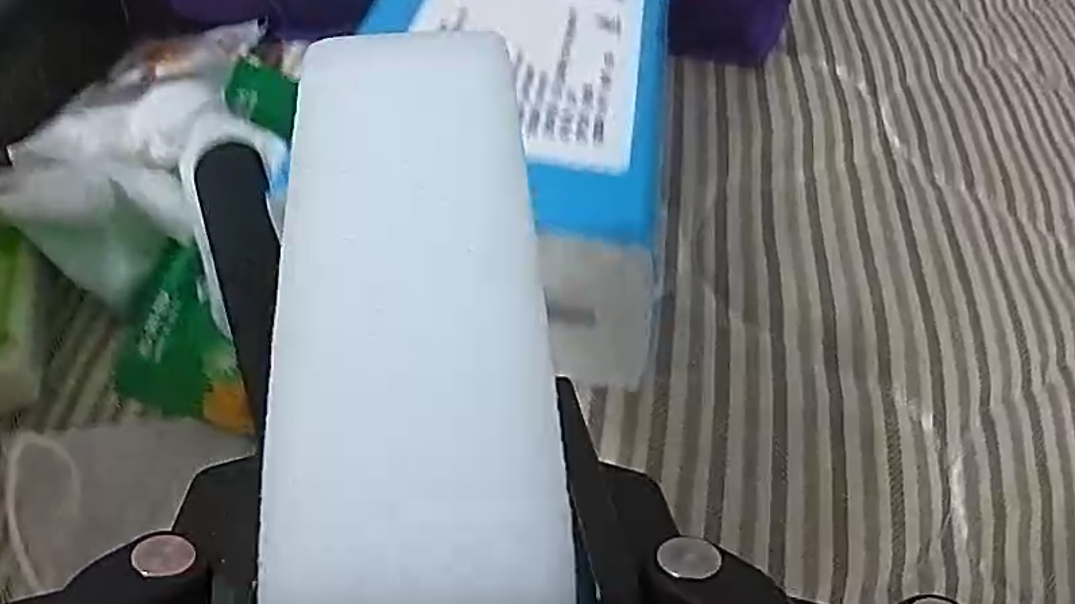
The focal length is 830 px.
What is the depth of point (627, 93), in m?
0.201
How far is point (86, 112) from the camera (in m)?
0.268
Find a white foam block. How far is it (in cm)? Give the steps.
Location: (409, 335)
Opposite edges: (271, 356), (553, 356)
Size in the image = 553 - 271 = 282 px
Real size ≈ 3.2 cm
Depth = focal length · real size / size in the image = 830 · 3.2 / 282 = 9.4 cm
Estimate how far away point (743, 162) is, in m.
0.266
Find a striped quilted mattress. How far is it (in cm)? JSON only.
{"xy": [1014, 215], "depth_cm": 23.9}
